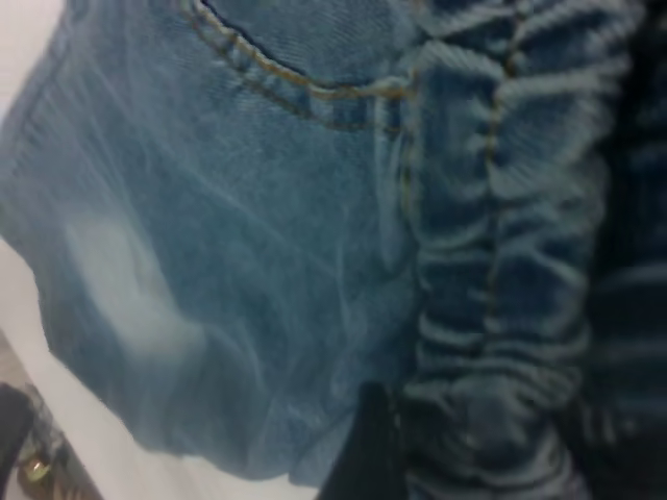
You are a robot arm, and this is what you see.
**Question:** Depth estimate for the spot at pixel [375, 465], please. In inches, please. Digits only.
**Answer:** 3.7

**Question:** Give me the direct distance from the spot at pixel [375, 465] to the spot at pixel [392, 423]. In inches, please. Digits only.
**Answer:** 0.5

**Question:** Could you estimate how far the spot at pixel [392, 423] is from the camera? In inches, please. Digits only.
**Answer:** 4.2

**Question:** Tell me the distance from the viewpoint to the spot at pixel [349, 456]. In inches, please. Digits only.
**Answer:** 3.8

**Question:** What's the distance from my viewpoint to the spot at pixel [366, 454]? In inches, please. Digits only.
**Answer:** 3.8

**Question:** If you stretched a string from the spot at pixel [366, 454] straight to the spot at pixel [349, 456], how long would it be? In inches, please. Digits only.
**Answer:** 0.1

